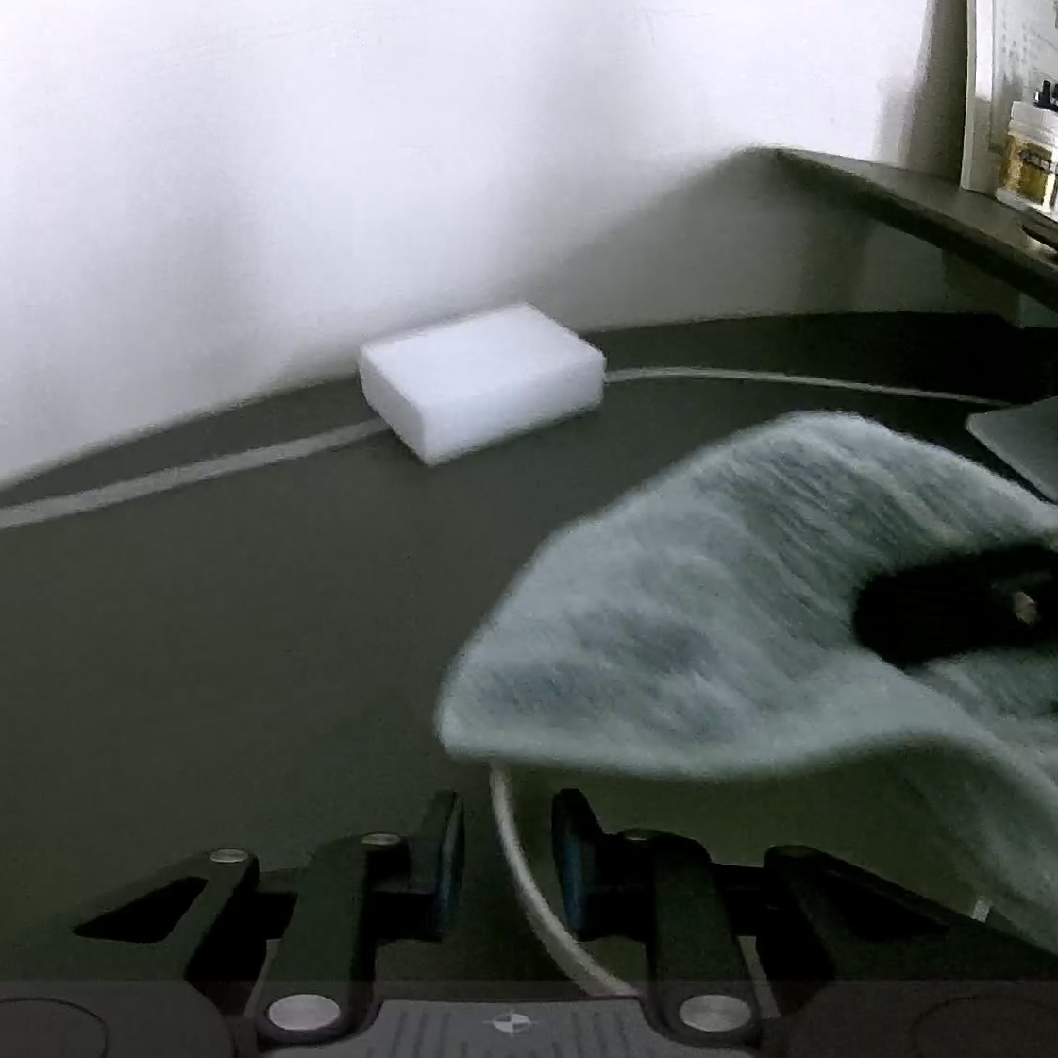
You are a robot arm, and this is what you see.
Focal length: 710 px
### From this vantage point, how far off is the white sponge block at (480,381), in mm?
310mm

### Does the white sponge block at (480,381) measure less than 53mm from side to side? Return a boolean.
false

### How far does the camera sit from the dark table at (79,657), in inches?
9.3in

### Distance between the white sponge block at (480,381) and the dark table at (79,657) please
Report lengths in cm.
20.9cm

